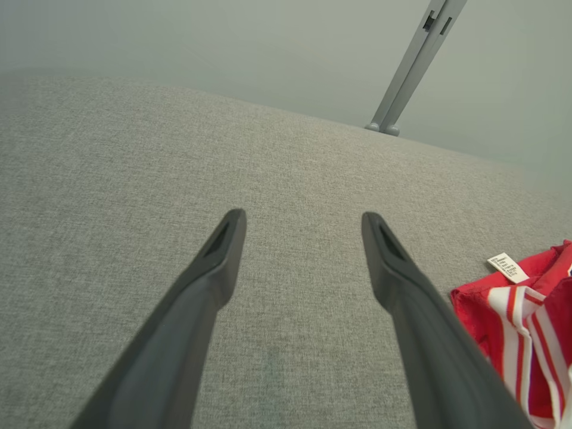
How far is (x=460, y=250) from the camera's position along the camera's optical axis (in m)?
0.260

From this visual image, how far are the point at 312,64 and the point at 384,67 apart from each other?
15.5 centimetres

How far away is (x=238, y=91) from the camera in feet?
1.951

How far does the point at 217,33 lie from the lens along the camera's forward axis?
1.664 ft

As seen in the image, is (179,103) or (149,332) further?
(179,103)

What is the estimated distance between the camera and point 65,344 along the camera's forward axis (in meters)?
0.144

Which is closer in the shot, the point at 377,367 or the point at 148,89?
the point at 377,367

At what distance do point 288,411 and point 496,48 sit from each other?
0.758m

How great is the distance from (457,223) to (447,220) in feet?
0.040

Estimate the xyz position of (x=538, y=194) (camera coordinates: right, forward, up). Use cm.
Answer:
(34.3, 38.2, 2.7)

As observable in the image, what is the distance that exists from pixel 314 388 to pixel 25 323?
15.1 cm

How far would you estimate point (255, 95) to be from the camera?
0.607 metres

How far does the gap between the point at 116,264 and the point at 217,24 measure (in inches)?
19.00

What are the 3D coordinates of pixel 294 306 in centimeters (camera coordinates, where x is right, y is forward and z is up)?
(0.5, 18.6, -5.7)

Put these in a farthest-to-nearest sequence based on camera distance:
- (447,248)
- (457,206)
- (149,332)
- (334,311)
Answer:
(457,206) → (447,248) → (334,311) → (149,332)

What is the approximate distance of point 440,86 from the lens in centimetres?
63.9

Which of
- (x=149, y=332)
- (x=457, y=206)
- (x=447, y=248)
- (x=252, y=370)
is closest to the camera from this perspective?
(x=149, y=332)

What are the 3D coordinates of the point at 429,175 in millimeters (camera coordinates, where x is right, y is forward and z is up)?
(167, 337, 45)

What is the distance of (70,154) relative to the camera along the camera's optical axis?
0.224 m

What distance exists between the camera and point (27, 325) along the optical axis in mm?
145

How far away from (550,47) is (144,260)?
0.849 meters

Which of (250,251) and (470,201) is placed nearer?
(250,251)

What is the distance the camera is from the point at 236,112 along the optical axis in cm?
33.3
